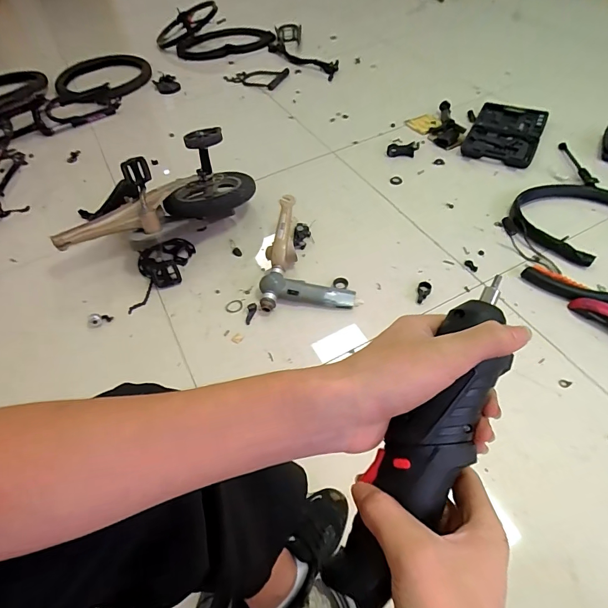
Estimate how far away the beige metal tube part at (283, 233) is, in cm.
116.8
